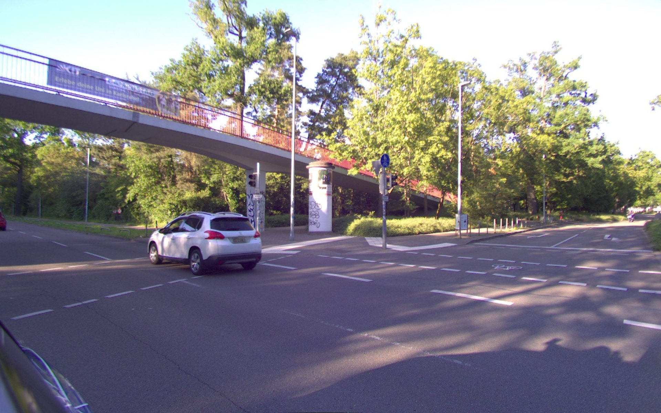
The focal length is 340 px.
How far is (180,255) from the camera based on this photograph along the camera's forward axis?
8816 mm

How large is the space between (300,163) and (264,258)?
51.0 feet

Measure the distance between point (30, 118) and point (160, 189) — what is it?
16.9m

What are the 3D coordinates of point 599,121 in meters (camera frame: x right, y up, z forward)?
(33.68, 10.02, 42.23)

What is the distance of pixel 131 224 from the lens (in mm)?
33220

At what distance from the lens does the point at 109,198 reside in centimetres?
3456

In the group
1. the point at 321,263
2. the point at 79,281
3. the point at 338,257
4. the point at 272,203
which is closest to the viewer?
the point at 79,281

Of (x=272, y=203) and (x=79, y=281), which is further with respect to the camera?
(x=272, y=203)

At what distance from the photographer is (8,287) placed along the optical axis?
6699 millimetres

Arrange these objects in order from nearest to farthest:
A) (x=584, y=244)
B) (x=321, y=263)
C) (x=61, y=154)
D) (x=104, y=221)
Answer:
(x=321, y=263) → (x=584, y=244) → (x=104, y=221) → (x=61, y=154)

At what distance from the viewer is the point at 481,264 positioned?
10.5m

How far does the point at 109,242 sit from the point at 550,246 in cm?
2201

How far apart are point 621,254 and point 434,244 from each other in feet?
22.3

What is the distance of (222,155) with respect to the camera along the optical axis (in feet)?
64.7

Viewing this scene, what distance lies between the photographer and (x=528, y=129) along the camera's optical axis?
129ft

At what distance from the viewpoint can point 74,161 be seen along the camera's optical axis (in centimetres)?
5041

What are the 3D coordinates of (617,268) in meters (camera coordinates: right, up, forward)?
(8.07, -1.69, 9.50)

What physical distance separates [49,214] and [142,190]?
41419mm

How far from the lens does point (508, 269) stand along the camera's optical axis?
9.58 meters

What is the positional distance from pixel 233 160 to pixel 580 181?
48.7 m

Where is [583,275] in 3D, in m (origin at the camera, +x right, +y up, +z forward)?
(6.45, -1.71, 8.57)

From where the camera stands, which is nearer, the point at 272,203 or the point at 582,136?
the point at 272,203

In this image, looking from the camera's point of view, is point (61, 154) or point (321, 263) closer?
point (321, 263)
